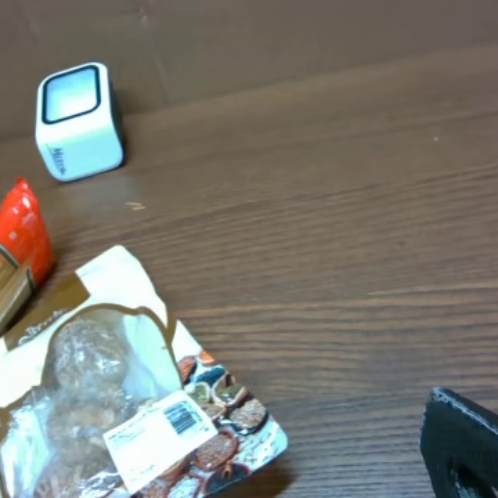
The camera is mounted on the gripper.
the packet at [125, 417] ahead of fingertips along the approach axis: 10.7 cm
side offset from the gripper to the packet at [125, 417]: left 4.1 cm
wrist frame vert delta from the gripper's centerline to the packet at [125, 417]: down 11.0 cm
